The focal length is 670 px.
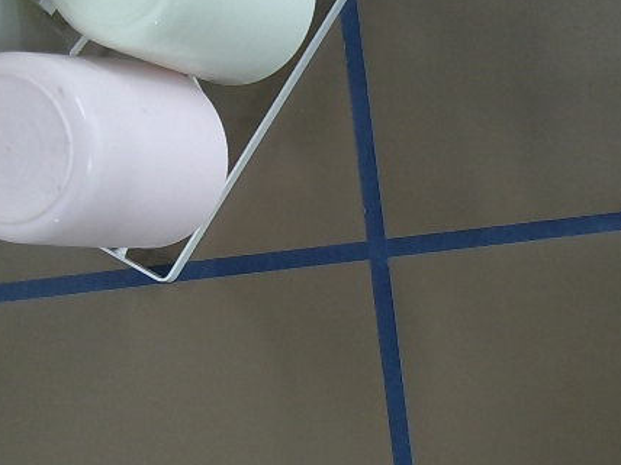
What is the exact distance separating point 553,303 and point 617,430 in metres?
0.076

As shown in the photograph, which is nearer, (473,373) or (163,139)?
(163,139)

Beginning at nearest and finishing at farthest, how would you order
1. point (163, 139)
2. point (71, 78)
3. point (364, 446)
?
point (71, 78)
point (163, 139)
point (364, 446)

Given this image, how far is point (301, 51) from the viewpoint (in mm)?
371

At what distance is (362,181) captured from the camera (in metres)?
0.364

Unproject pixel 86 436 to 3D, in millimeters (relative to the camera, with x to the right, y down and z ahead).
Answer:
(-118, 108, 359)

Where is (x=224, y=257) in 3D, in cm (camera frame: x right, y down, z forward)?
(-4.6, 1.3, 36.4)

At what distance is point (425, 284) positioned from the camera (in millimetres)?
358

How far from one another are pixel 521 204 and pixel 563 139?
0.042 m

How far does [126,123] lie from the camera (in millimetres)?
219

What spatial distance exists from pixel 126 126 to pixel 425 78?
0.198 metres

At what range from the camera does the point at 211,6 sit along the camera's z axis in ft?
0.740

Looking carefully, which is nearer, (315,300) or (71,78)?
(71,78)

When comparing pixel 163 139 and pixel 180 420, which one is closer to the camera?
pixel 163 139

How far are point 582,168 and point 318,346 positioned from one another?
0.564ft

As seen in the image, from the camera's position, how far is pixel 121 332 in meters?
0.363

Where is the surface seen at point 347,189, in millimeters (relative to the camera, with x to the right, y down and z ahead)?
(20, -23, 364)

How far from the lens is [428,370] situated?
35.3 cm

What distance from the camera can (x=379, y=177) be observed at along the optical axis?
1.194ft

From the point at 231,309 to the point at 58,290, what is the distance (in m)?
0.092

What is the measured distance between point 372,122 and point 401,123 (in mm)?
16

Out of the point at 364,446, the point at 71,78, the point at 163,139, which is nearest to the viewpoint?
the point at 71,78

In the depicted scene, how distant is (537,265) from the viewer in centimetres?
35.6
